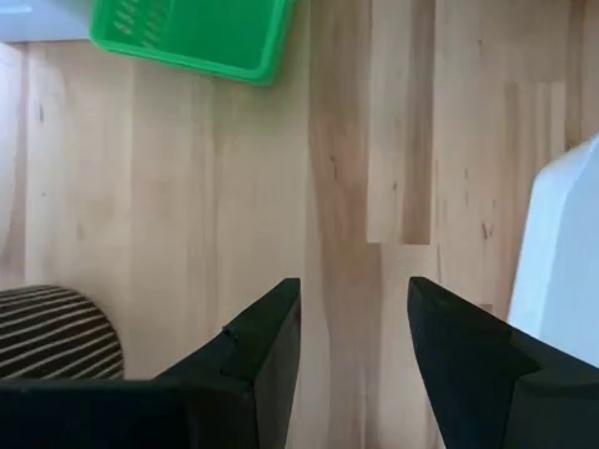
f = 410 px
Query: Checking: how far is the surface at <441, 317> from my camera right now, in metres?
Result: 0.08 metres
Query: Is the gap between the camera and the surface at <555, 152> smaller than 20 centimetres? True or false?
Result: false
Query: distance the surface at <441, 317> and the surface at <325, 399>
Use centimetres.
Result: 24 centimetres
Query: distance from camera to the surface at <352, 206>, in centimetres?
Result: 29 centimetres
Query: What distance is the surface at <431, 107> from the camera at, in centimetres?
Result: 28 centimetres
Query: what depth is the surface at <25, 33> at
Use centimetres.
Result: 32 centimetres
